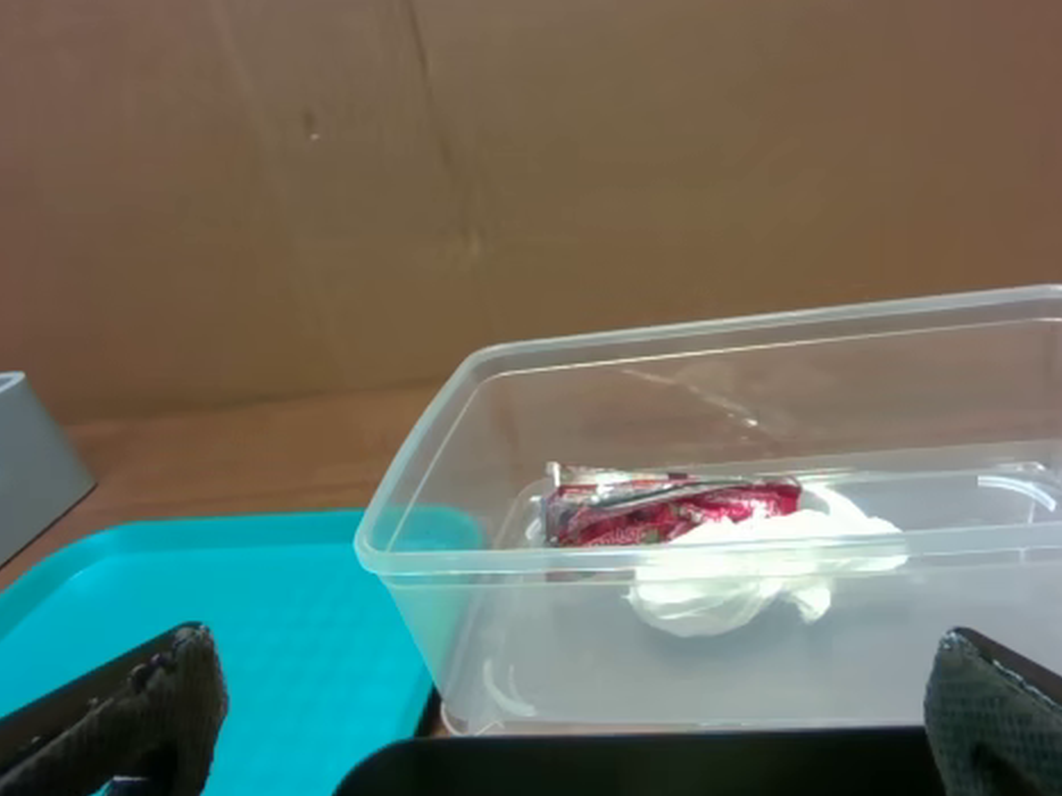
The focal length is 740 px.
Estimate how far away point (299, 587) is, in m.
0.423
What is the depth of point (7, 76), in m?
0.577
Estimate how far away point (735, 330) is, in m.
0.388
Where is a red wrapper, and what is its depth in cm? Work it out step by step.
Pixel: (610, 508)
Opposite edges: (544, 504), (797, 504)
Apparent size = 797 − 544 = 253 px
True size ≈ 12.9 cm
Distance = focal length × true size / apparent size = 740 × 12.9 / 253 = 37.7 cm
